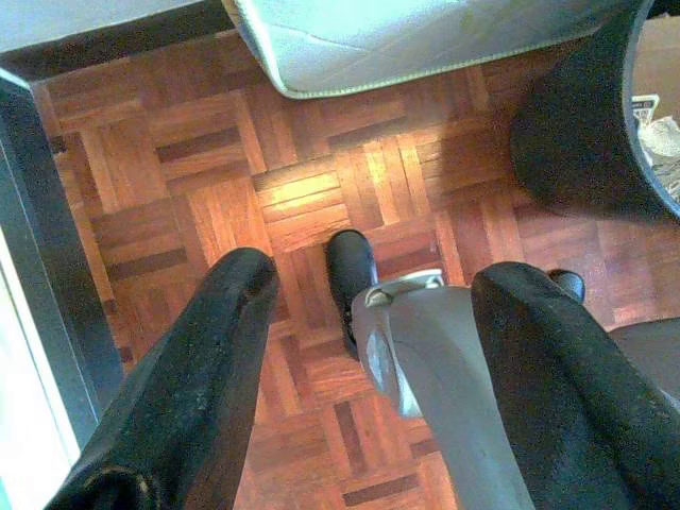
camera range to the spot at pixel (464, 163) (cm) = 65
the spot at pixel (452, 121) camera distance (cm) = 64
nearest to cam (the spot at pixel (210, 390)|the spot at pixel (353, 118)) = spot at pixel (210, 390)
the spot at pixel (393, 157) depth (from camera) (cm) = 64
3D distance between the spot at pixel (393, 157) and the spot at pixel (452, 121) (cm) = 10
the spot at pixel (43, 185) distance from viewpoint (cm) = 59
true distance the spot at pixel (43, 185) to the spot at pixel (464, 163) (cm) = 60
